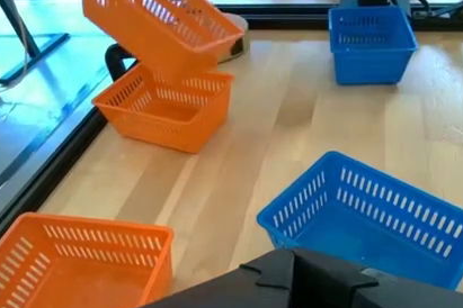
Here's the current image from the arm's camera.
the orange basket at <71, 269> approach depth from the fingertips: 218mm.
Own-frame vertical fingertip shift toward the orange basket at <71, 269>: Down.
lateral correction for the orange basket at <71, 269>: Left.
